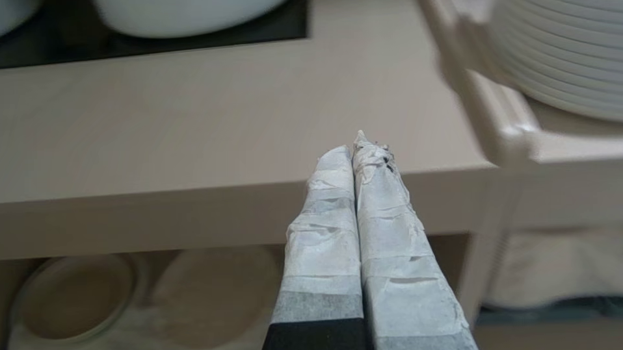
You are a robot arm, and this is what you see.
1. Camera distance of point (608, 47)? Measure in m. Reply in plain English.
About 0.324 meters from the camera.
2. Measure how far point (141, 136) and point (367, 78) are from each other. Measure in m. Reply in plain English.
Roughly 0.251 meters.
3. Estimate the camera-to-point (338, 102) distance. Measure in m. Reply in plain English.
Depth: 0.438 meters.
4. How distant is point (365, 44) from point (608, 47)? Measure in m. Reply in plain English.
0.267 meters
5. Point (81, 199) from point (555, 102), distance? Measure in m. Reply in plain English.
My estimate is 0.444 meters.
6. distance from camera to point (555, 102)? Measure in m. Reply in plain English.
The depth is 0.377 meters.
